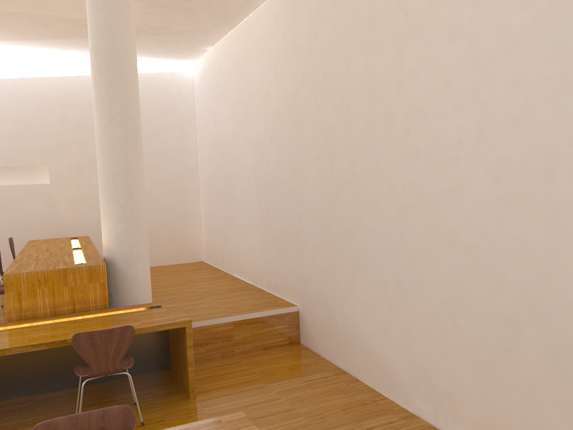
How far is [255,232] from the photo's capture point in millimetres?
5926

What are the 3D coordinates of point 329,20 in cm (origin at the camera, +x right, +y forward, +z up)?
(35, 403, 157)

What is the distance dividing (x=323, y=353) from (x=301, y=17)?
3.04m

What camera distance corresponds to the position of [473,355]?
2.82 metres

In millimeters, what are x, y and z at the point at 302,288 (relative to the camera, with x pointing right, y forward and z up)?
(155, 4832, -716)

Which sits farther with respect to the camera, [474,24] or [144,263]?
[144,263]

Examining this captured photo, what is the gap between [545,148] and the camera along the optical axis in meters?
2.31

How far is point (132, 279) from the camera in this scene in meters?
4.69

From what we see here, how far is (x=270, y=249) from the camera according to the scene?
18.1 feet

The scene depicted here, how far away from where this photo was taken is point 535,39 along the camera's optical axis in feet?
7.62

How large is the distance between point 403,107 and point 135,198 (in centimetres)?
269

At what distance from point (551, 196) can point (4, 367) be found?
3967 millimetres

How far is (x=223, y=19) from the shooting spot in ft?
19.0

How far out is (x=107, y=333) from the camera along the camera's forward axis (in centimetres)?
323

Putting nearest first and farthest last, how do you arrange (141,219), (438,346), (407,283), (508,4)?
1. (508,4)
2. (438,346)
3. (407,283)
4. (141,219)

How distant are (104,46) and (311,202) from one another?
7.80 ft

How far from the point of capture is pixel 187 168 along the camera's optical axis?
26.6 feet

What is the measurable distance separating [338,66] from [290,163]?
48.0 inches

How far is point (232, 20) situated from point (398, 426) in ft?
15.4

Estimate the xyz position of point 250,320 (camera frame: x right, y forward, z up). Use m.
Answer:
(-0.34, 4.72, -1.00)

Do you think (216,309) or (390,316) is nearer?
(390,316)

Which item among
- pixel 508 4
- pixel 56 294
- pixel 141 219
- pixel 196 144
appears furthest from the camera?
pixel 196 144
